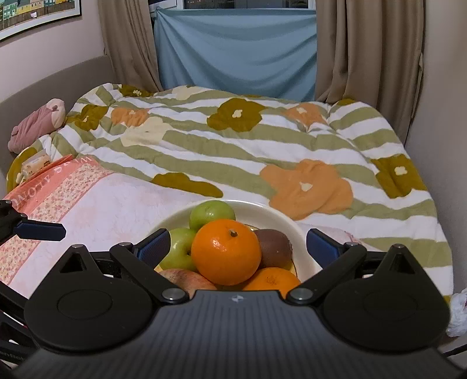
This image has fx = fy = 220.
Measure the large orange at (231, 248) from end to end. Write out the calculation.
True size ≈ 5.9 cm
Edges: (195, 266), (257, 237)
Apparent size = √((257 − 195)² + (266 − 237)²) = 68 px
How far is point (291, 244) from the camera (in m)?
0.222
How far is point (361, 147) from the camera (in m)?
0.781
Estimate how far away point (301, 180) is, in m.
0.622
